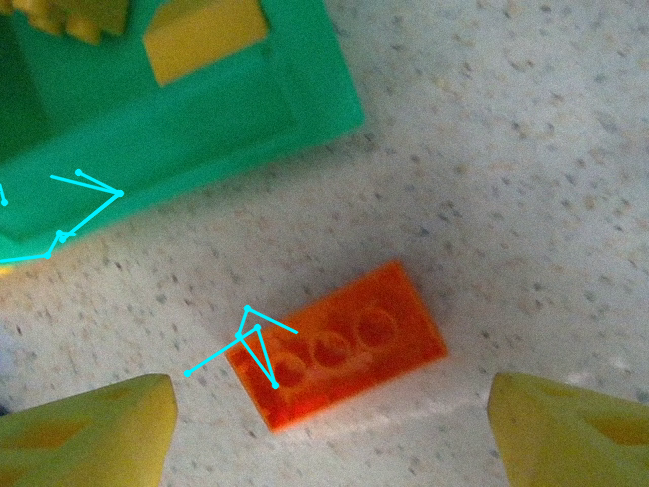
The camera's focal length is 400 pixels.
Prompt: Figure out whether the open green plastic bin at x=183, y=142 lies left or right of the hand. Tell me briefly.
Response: I'd say left.

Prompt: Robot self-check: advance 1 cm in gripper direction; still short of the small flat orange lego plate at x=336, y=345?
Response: Yes

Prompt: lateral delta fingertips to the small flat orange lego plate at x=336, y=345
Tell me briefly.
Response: Estimate: 0.2 cm to the right.

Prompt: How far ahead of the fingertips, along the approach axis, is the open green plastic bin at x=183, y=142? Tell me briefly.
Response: Estimated 2.9 cm.

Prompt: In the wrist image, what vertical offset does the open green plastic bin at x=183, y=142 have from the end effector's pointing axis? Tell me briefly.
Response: I'd say 5.3 cm up.

